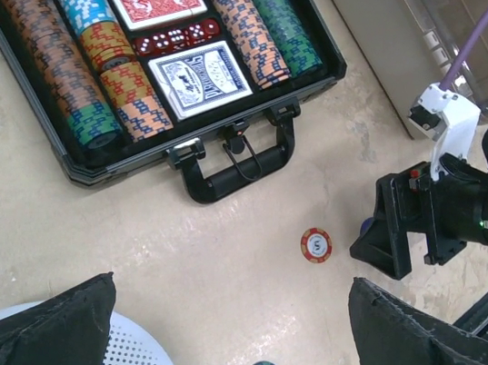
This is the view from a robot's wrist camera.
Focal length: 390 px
**how far forward along the gripper's pointing direction is the red chip at x=315, y=239 relative to the finger tips**
199 millimeters

**Is 520 millimeters more than the distance from the fingertips to the blue-and-white card deck?**
Yes

**The gripper needs to line up with the red chip at x=315, y=239; what side-to-side move does that take?**
Right 80 millimeters

**What is the depth gap between the gripper fingertips and the case at x=95, y=170, along the approach direction only?**
161 millimeters

